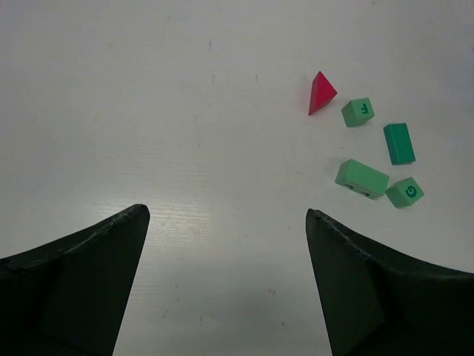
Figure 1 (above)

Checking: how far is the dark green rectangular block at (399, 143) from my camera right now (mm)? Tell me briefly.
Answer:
It's roughly 417 mm from the lens.
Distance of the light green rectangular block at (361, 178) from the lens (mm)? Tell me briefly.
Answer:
Approximately 380 mm.
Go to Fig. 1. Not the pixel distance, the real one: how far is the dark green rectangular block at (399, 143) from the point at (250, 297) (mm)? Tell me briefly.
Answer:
The distance is about 300 mm.
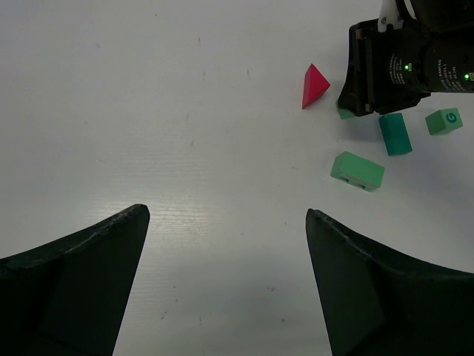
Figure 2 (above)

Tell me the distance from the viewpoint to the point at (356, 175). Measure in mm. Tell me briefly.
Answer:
Roughly 375 mm from the viewpoint.
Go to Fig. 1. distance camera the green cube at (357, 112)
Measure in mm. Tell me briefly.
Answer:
That's 402 mm.
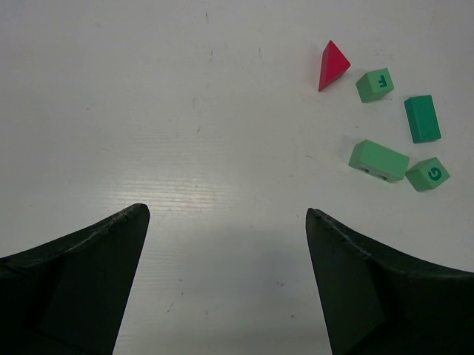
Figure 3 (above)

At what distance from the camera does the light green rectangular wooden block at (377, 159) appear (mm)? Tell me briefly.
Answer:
Estimated at 342 mm.
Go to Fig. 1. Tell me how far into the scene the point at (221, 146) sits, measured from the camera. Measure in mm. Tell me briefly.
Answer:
395 mm from the camera.
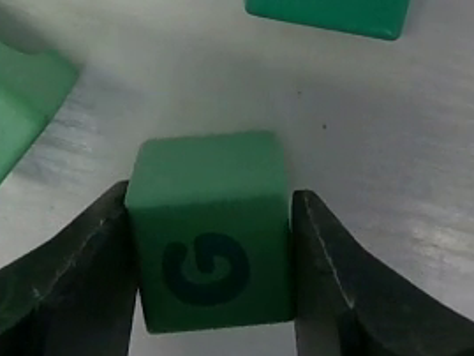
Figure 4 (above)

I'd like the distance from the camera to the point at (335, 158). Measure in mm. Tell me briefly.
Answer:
The point at (335, 158) sits about 154 mm away.
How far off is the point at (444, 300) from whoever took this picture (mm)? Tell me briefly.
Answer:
The camera is 171 mm from the point at (444, 300).
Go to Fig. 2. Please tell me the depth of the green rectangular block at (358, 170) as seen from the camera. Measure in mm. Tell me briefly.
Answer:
Around 376 mm.
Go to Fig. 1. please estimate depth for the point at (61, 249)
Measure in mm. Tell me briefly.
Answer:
Roughly 87 mm from the viewpoint.
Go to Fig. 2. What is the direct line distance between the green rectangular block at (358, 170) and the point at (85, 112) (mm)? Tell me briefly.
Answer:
It's about 364 mm.
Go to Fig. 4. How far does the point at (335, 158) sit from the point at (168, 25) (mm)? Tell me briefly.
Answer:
About 47 mm, straight-line.
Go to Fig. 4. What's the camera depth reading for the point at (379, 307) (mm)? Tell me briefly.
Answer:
I'd estimate 85 mm.
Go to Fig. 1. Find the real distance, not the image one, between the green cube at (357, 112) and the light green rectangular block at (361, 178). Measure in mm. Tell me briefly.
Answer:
Straight line: 95 mm.
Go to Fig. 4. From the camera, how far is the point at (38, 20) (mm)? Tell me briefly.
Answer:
Its depth is about 139 mm.
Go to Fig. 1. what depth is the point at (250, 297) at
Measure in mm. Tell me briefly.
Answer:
That's 357 mm.
